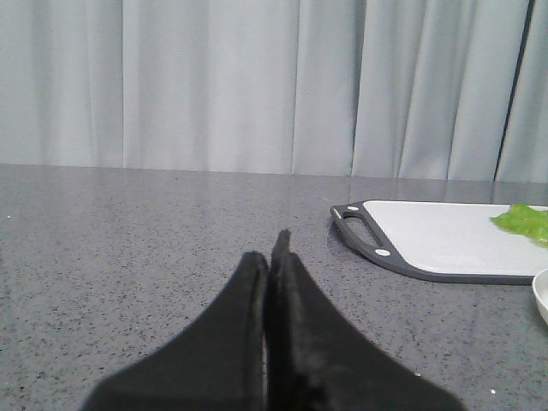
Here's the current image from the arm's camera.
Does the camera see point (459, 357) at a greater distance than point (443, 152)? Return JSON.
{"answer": false}
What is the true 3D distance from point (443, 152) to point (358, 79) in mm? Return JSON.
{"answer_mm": 221}
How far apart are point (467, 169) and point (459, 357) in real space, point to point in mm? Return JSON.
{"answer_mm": 599}
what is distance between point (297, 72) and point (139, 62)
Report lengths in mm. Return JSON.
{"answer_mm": 278}
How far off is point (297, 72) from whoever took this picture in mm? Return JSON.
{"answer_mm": 746}
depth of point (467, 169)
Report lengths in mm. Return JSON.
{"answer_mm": 812}
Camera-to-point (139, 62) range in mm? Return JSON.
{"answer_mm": 738}
